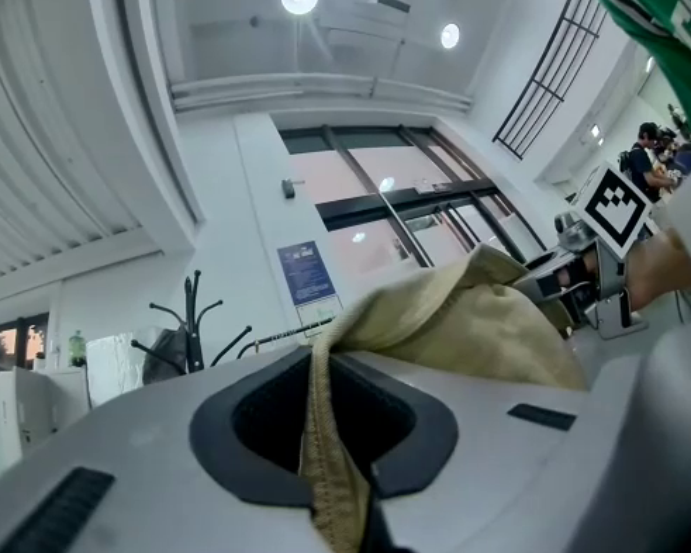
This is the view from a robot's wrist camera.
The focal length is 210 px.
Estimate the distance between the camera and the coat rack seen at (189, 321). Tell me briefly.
That's 0.58 m.
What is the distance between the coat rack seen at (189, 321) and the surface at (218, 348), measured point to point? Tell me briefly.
Roughly 0.67 m in a straight line.
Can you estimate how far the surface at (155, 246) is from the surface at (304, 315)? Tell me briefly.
Roughly 1.22 m.
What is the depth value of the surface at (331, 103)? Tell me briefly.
I'd estimate 2.80 m.
